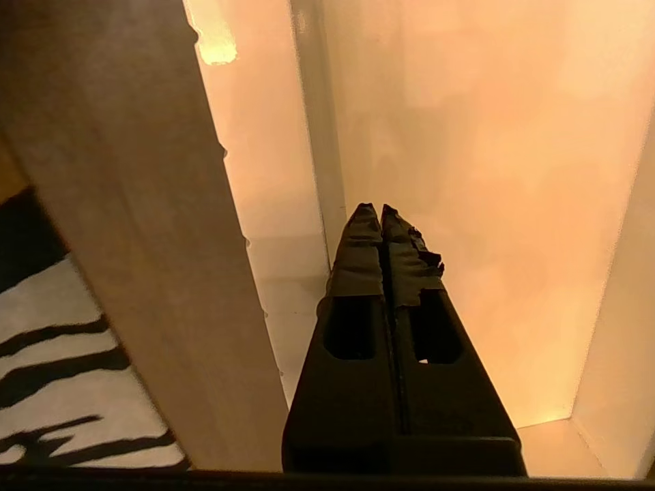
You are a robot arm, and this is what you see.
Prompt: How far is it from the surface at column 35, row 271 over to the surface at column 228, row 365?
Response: 287 mm

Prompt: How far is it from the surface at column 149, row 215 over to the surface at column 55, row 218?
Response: 103 mm

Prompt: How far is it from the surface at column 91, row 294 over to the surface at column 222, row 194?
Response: 220 mm

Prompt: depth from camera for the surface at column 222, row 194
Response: 530 mm

